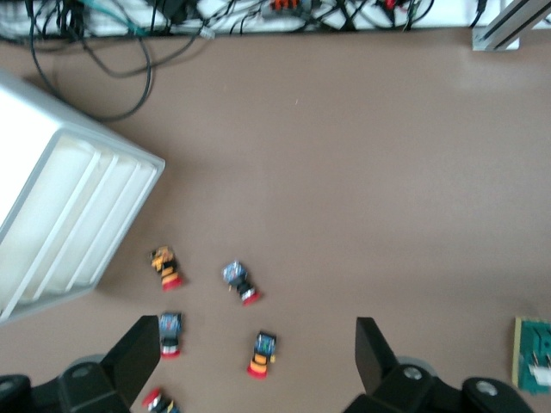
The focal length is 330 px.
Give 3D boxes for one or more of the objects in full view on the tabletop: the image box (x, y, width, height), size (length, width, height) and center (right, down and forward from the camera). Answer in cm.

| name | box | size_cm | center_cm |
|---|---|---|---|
| small toy figure | [222, 261, 39, 44] | [8.0, 4.1, 3.1] | [-6.2, 14.0, 60.8] |
| small toy figure | [151, 246, 32, 45] | [7.7, 3.5, 3.4] | [-19.9, 11.2, 61.5] |

